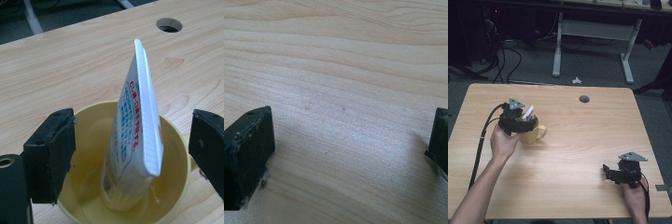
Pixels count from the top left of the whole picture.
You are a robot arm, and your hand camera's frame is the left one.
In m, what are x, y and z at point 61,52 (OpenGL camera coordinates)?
(-0.083, 0.096, -0.329)

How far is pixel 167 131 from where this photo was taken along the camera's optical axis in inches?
5.57

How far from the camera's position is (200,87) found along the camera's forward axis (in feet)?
0.963

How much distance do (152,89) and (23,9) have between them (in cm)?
186.0

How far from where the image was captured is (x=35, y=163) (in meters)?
0.070

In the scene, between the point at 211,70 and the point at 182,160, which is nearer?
the point at 182,160

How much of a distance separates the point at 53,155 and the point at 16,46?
32.2 centimetres

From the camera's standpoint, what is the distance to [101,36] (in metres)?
0.357

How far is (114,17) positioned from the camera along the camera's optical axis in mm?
394

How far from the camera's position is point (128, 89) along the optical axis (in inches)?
3.74

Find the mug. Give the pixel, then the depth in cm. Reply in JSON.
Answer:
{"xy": [173, 140], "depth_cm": 13.9}

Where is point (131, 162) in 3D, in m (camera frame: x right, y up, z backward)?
(0.008, -0.019, -0.077)

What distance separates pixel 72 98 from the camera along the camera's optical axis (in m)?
0.276

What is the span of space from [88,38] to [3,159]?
1.048 ft

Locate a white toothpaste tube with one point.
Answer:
[137,126]

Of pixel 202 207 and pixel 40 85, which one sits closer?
pixel 202 207

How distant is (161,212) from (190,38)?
32.4 centimetres

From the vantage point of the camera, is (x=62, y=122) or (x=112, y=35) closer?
(x=62, y=122)

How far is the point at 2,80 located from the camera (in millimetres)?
291
